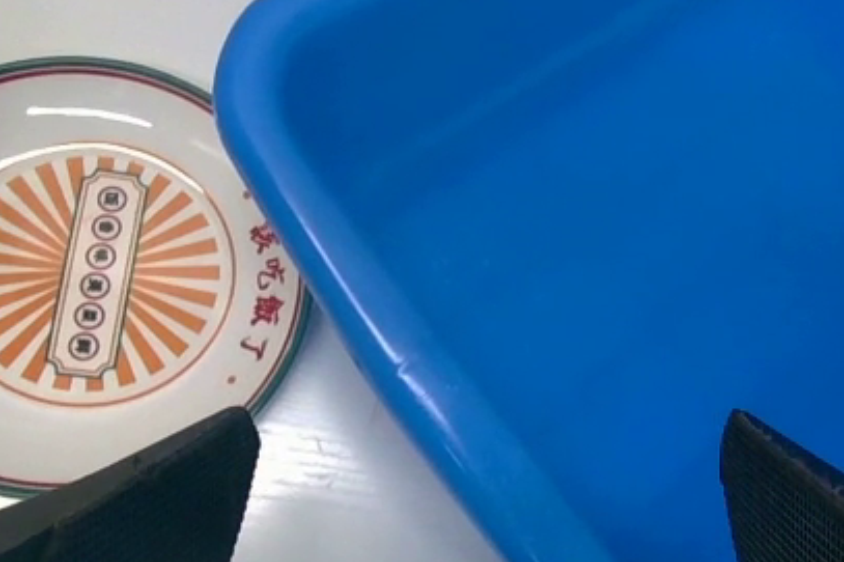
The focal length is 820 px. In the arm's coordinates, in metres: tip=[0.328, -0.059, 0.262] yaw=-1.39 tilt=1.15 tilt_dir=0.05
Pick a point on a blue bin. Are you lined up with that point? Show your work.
Blue bin: at (786, 123)
Where the gripper would land if it went straight down: (357, 494)
Gap right in the picture ~ 0.239 m
Gap up in the picture ~ 0.221 m
Picture right, in the arm's axes = (cos(yaw), sin(yaw)) = (cos(-1.39), sin(-1.39)) = (0.180, -0.984)
Picture up, in the arm's axes = (-sin(yaw), cos(yaw)) = (0.984, 0.180)
Move = gap right * picture right + gap up * picture up = 0.239 * (0.180, -0.984) + 0.221 * (0.984, 0.180) = (0.260, -0.195) m
Target = tip + move = (0.328, -0.059) + (0.260, -0.195) = (0.588, -0.254) m
Length of the move = sqrt(0.260**2 + (-0.195)**2) = 0.325 m
Lined up (within 0.02 m)? 0.325 >= 0.02, so no
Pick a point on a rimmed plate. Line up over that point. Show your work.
Rimmed plate: at (75, 285)
Where the gripper would land if it went straight down: (357, 494)
Gap right in the picture ~ -0.130 m
Gap up in the picture ~ 0.089 m
Picture right, in the arm's axes = (cos(yaw), sin(yaw)) = (cos(-1.39), sin(-1.39)) = (0.180, -0.984)
Picture up, in the arm's axes = (-sin(yaw), cos(yaw)) = (0.984, 0.180)
Move = gap right * picture right + gap up * picture up = -0.130 * (0.180, -0.984) + 0.089 * (0.984, 0.180) = (0.064, 0.144) m
Target = tip + move = (0.328, -0.059) + (0.064, 0.144) = (0.392, 0.085) m
Length of the move = sqrt(0.064**2 + 0.144**2) = 0.158 m
Lined up before the move (within 0.02 m)? 0.158 >= 0.02, so no
